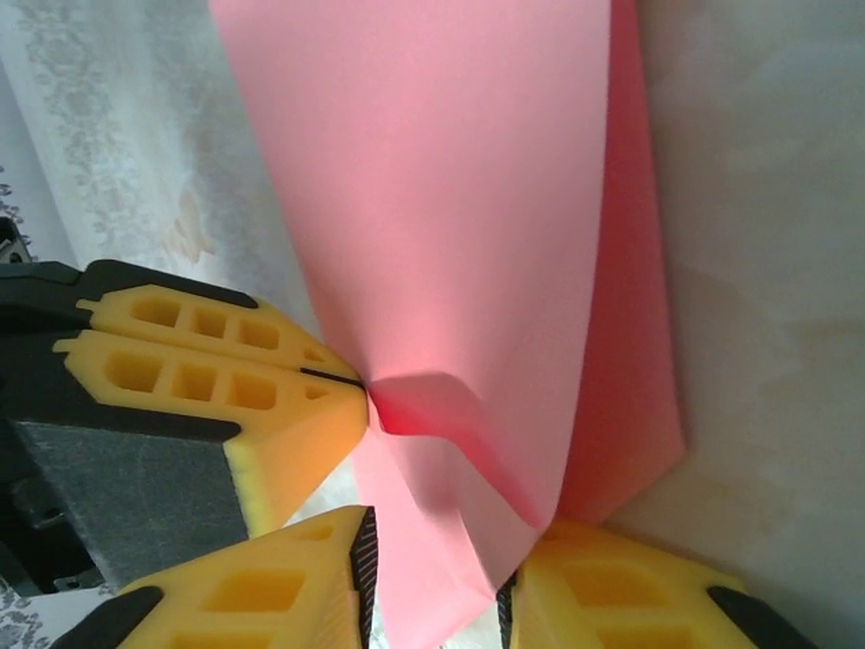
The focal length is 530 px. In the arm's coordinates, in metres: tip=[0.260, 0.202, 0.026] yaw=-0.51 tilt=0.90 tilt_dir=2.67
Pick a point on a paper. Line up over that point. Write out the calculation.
Paper: at (460, 203)
Going straight down, the gripper lands at: (469, 510)
Gap right in the picture ≈ -0.011 m
Gap up in the picture ≈ 0.053 m
Picture right, in the arm's axes = (cos(yaw), sin(yaw)) = (cos(-0.51), sin(-0.51)) = (0.873, -0.488)
Picture up, in the arm's axes = (-sin(yaw), cos(yaw)) = (0.488, 0.873)
Move = gap right * picture right + gap up * picture up = -0.011 * (0.873, -0.488) + 0.053 * (0.488, 0.873) = (0.016, 0.052) m
Target = tip + move = (0.260, 0.202) + (0.016, 0.052) = (0.276, 0.254) m
Distance to move = sqrt(0.016^2 + 0.052^2) = 0.054 m
Lined up before the move (within 0.02 m)? 0.054 >= 0.02, so no
